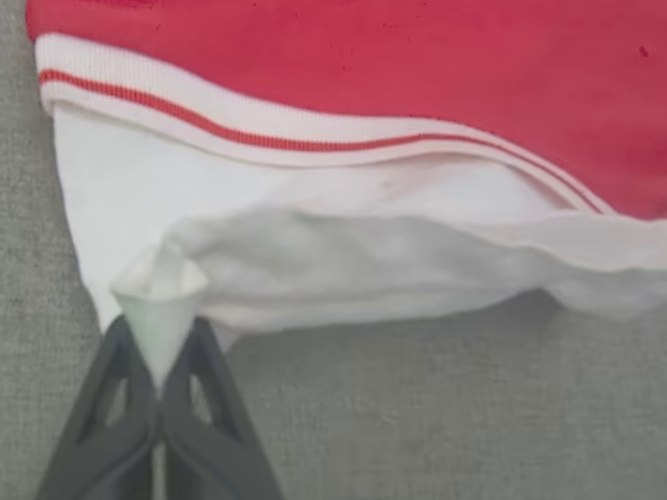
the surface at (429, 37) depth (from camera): 22.7 centimetres
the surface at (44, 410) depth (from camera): 14.3 centimetres
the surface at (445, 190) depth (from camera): 19.0 centimetres
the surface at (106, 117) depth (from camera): 16.8 centimetres
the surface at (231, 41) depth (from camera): 19.4 centimetres
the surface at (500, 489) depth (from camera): 18.1 centimetres
